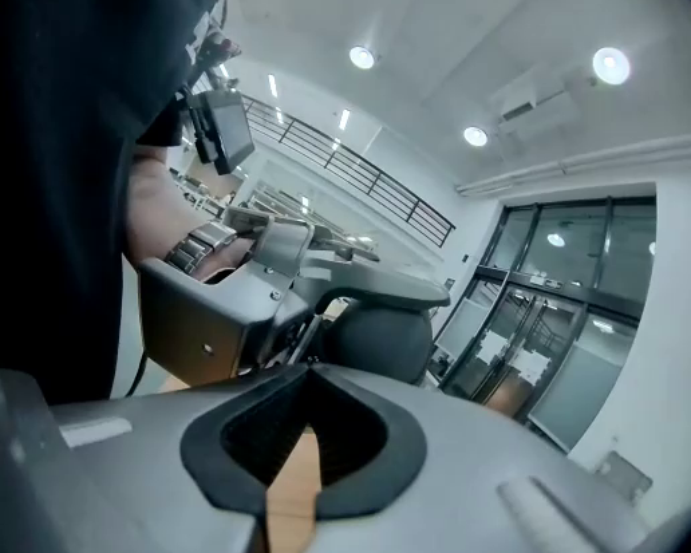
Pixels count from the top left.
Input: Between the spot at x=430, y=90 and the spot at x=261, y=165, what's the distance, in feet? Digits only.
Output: 14.0
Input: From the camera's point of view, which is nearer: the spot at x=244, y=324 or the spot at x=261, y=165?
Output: spot at x=244, y=324
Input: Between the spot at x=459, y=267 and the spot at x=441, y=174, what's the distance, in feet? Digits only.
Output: 8.5
